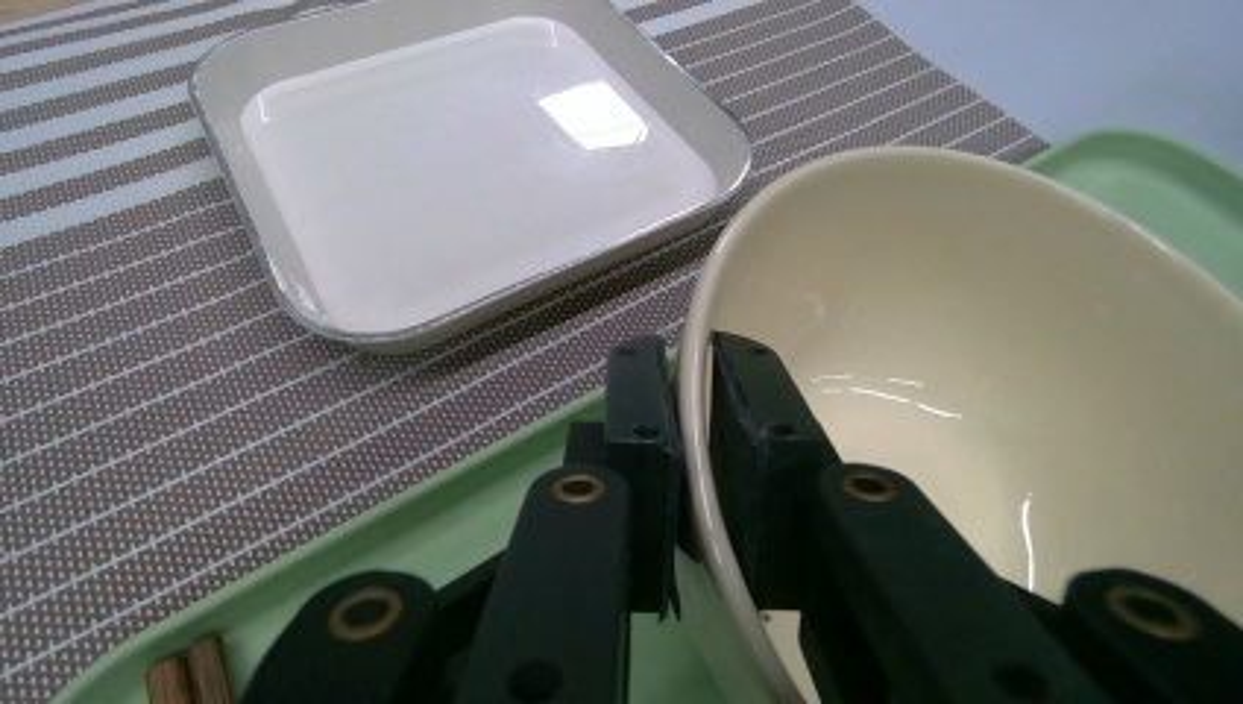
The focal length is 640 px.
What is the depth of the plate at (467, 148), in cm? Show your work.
Actual span ≈ 15.3 cm
Edge pixels: (251, 225), (660, 55)
Apparent span = √((660 − 251)² + (225 − 55)²) = 443 px
Depth = focal length × actual span / apparent span = 640 × 15.3 / 443 = 22.1 cm
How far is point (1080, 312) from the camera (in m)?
0.123
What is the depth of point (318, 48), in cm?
23.7
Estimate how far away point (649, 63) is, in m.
0.238
